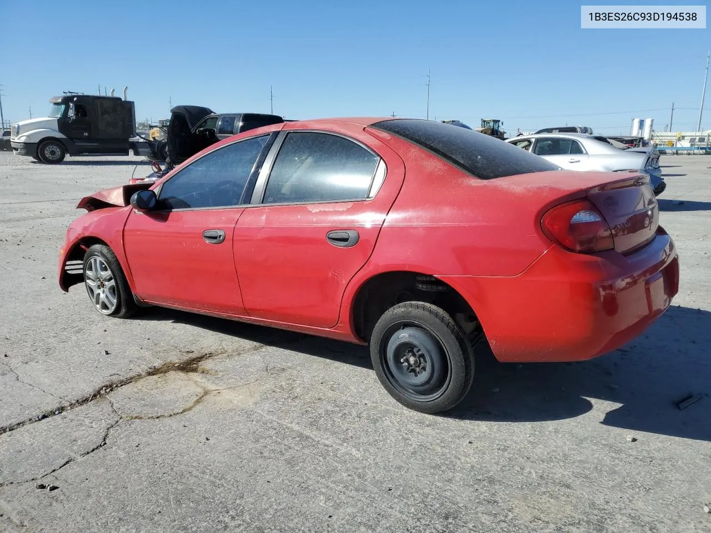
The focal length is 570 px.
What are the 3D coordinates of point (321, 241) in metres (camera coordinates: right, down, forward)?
(-0.20, -0.14, 3.25)

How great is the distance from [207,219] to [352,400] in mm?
1581

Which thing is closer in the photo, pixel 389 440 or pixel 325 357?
pixel 389 440

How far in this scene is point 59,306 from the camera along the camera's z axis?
516cm

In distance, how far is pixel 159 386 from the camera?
3.48 m

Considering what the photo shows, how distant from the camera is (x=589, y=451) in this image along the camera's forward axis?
2709 millimetres

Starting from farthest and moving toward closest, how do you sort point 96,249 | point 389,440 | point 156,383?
point 96,249, point 156,383, point 389,440

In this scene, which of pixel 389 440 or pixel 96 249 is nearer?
pixel 389 440

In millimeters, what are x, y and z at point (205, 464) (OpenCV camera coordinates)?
(-699, 924, 2646)

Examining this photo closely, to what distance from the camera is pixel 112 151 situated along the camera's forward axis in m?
24.6

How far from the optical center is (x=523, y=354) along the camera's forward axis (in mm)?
2775

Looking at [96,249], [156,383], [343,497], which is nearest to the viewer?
[343,497]

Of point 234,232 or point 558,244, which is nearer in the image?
point 558,244

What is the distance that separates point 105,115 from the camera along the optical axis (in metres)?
24.0

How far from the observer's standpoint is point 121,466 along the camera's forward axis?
8.68 ft

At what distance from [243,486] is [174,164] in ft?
26.6

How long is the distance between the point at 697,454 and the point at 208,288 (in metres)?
2.98

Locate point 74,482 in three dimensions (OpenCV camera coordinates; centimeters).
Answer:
(-124, 96, 252)

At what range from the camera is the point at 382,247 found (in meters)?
3.02

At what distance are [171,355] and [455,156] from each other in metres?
2.36

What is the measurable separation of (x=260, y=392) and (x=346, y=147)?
1.55 metres

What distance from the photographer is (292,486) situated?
2.47 m

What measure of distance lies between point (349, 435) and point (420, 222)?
3.76 feet
